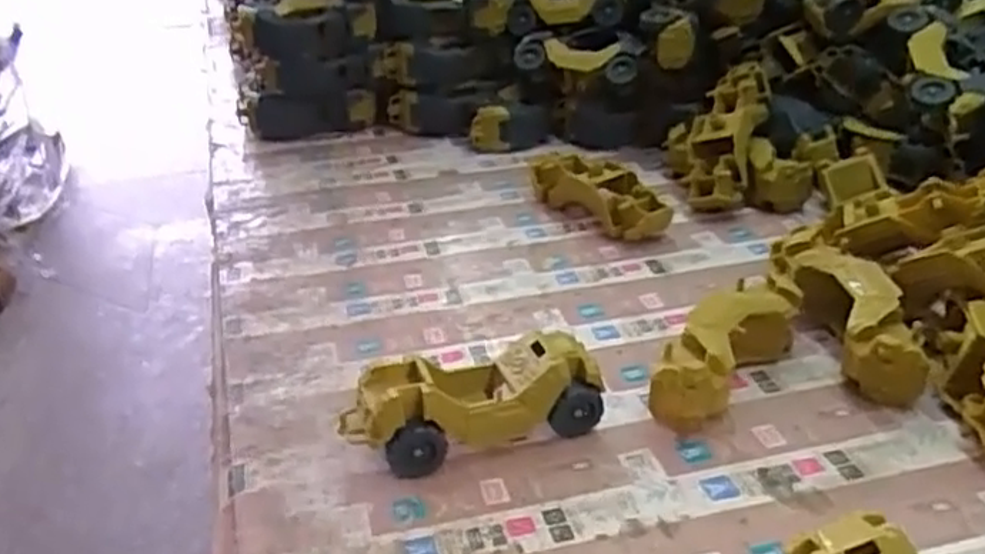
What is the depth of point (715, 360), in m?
0.597
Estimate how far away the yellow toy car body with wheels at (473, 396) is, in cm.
58.7
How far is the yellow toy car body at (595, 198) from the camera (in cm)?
88.4
